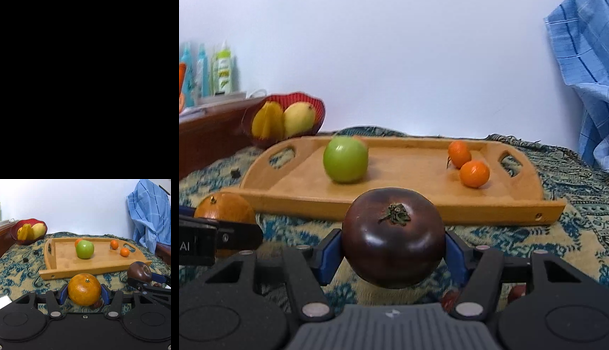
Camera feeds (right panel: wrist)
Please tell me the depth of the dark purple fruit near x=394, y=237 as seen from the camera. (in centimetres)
~12.1 cm.
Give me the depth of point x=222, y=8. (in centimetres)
~73.6 cm.
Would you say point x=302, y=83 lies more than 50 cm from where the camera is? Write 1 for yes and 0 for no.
1
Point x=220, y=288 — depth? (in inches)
~2.3 in.
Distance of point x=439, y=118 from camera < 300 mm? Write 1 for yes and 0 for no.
0
